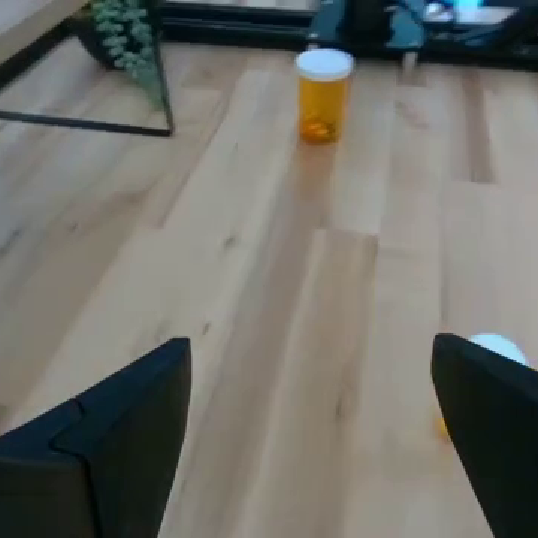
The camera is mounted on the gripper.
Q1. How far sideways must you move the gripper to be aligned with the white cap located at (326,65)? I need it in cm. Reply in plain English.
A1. The horizontal offset in the image from the tool tip to the white cap located at (326,65) is 3.7 cm right.

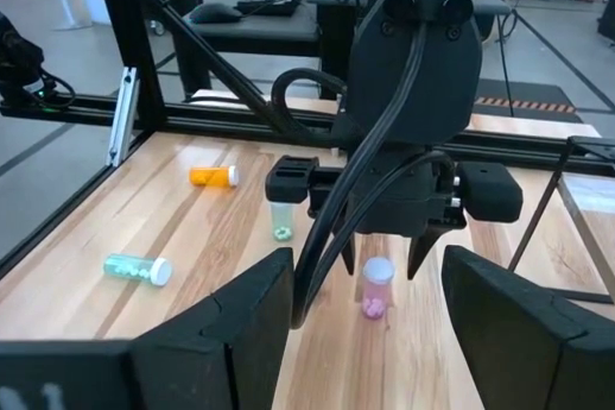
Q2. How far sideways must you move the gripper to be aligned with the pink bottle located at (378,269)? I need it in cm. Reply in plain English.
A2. The horizontal offset in the image from the tool tip to the pink bottle located at (378,269) is 2.8 cm right.

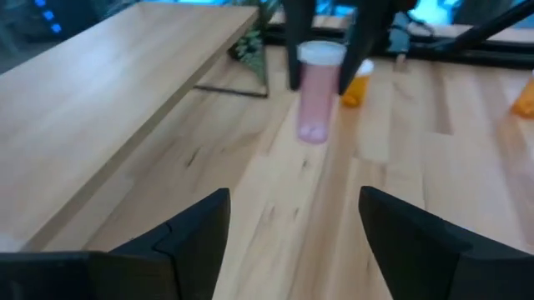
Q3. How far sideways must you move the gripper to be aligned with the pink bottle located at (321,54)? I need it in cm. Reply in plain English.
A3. The horizontal offset in the image from the tool tip to the pink bottle located at (321,54) is 1.8 cm right.

